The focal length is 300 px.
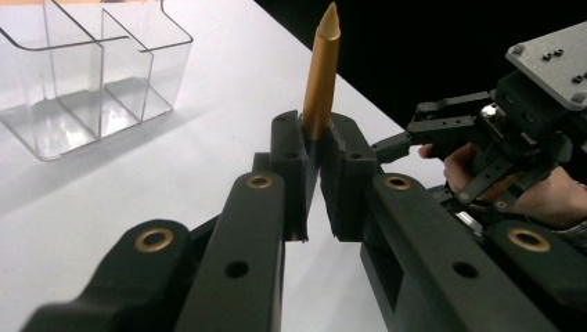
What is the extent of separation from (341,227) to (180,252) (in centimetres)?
5.0

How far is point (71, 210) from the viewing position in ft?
0.704

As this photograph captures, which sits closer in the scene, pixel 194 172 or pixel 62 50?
pixel 62 50

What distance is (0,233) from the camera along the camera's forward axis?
7.44 inches

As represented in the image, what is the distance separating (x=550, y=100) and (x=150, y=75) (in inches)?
11.46

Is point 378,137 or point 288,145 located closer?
point 288,145

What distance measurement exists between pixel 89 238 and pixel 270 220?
0.203m

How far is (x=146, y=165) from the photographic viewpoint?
0.864 feet

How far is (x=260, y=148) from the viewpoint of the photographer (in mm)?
342

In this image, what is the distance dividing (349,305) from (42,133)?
278 millimetres

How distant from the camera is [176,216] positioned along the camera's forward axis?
248mm

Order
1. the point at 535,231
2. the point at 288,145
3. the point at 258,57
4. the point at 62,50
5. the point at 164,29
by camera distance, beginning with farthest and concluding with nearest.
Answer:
the point at 258,57 > the point at 164,29 > the point at 62,50 > the point at 288,145 > the point at 535,231

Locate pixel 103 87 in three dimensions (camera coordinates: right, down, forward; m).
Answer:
(-0.137, -0.056, 0.215)

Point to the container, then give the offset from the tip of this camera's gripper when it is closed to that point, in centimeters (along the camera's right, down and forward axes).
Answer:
(89,76), offset (-14.1, -5.5, 9.1)

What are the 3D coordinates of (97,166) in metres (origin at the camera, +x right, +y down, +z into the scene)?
(-0.159, 0.000, 0.243)

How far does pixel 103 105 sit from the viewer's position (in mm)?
229

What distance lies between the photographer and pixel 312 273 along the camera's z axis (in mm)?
274

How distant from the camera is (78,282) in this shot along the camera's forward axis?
0.627 feet
